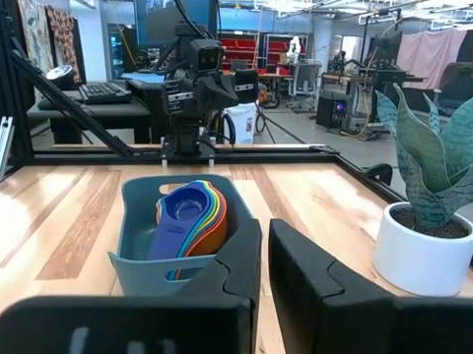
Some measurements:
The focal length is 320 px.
<question>How should I move — left/right, up/down — so the gripper aims at the teal basket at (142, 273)?
A) right by 3 inches; down by 4 inches
B) left by 3 inches; down by 4 inches
C) left by 3 inches; up by 4 inches
D) right by 3 inches; up by 4 inches</question>
<answer>B</answer>
<question>Along the tool's pointing axis, how far past the tip is the teal basket?
A) 33 inches
B) 5 inches
C) 9 inches
D) 17 inches</question>
<answer>B</answer>
